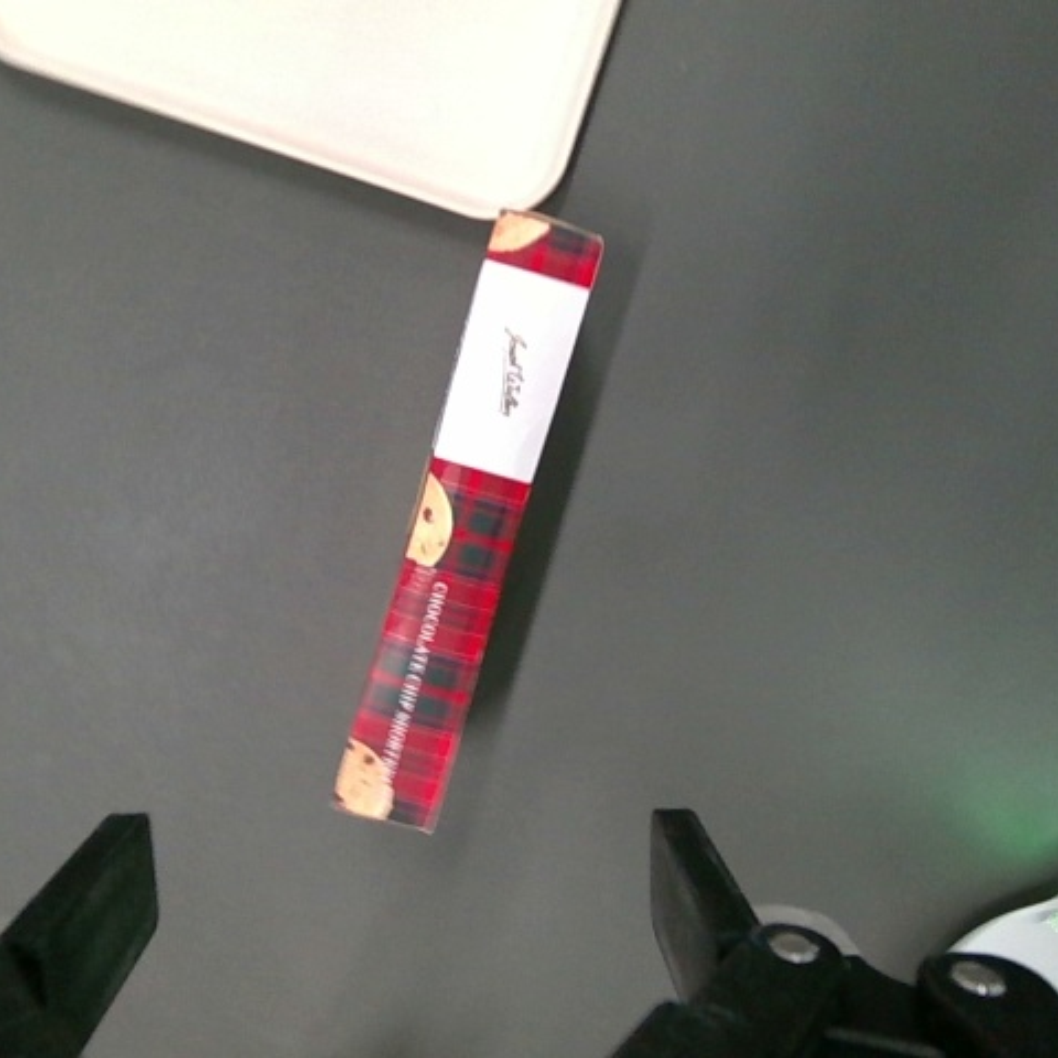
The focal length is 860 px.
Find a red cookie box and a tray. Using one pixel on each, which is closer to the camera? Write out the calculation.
Red cookie box: at (474, 532), depth ~ 31.7 cm
Tray: at (300, 67), depth ~ 36.8 cm
Depths: 31.7 < 36.8
Answer: red cookie box
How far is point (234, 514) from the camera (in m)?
0.396
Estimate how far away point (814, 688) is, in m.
0.418
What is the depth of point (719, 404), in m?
0.396
